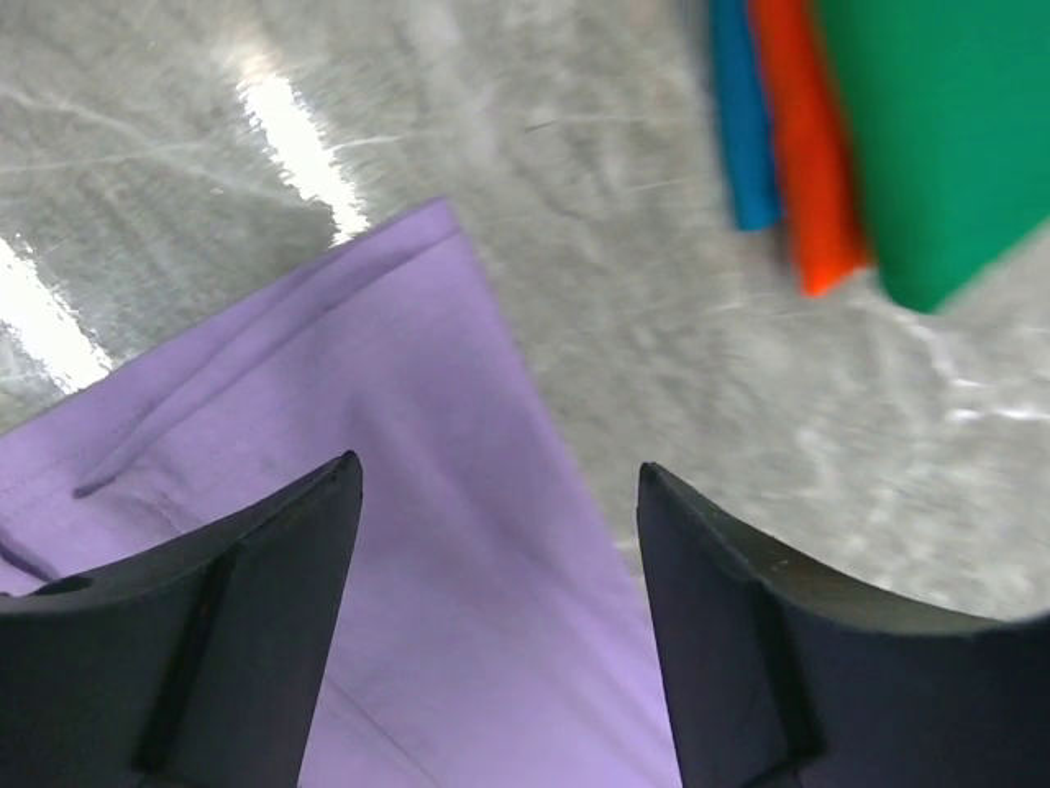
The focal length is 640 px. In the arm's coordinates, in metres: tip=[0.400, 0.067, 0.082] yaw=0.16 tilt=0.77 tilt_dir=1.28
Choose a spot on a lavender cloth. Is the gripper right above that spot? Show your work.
Lavender cloth: at (494, 660)
Spot straight below the gripper: (427, 414)
Error right in the image ≈ 0.025 m
Error up in the image ≈ -0.097 m
Image right, in the arm's axes = (cos(yaw), sin(yaw)) = (cos(0.16), sin(0.16)) = (0.987, 0.159)
Image up, in the arm's axes = (-sin(yaw), cos(yaw)) = (-0.159, 0.987)
Move = error right · image right + error up · image up = 0.025 · (0.987, 0.159) + (-0.097) · (-0.159, 0.987) = (0.040, -0.092) m
Goal = tip + move = (0.400, 0.067) + (0.040, -0.092) = (0.440, -0.025) m
Length of the move = √(0.040² + (-0.092)²) = 0.100 m
Lined up (within 0.02 m)? 0.100 ≥ 0.02, so no
